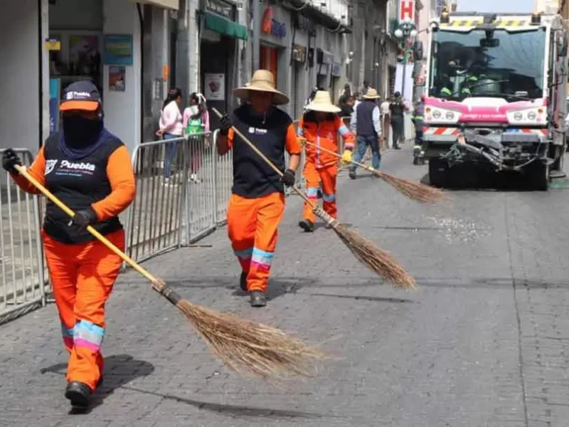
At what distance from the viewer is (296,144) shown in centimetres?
901

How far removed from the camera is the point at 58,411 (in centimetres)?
565

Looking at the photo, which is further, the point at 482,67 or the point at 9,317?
the point at 482,67

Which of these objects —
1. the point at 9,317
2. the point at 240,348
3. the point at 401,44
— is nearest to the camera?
the point at 240,348

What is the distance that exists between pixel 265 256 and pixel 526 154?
10822 millimetres

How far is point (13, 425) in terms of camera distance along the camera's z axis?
5.41 meters

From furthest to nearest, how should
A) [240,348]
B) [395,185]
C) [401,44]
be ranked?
[401,44], [395,185], [240,348]

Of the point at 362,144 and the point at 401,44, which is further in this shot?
the point at 401,44

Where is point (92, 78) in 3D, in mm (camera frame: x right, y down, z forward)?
(-3618, -2544, 20391)

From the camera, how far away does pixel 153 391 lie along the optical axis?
6.03 metres

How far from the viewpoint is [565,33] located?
2116 cm

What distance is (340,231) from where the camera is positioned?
9039 millimetres

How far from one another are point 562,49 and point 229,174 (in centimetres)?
905

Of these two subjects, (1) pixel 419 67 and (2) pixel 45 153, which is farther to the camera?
(1) pixel 419 67

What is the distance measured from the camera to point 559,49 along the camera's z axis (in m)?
19.5

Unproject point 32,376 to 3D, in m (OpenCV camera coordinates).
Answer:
(-1.49, 0.97, 6.40)

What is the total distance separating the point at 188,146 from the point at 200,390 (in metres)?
6.08

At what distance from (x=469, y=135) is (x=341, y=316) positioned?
1086 centimetres

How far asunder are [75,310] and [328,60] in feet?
121

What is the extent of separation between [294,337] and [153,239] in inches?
207

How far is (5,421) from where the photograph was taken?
5479 mm

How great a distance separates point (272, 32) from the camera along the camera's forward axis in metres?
31.0

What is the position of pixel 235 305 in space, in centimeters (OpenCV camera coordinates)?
(-39, 73, 849)
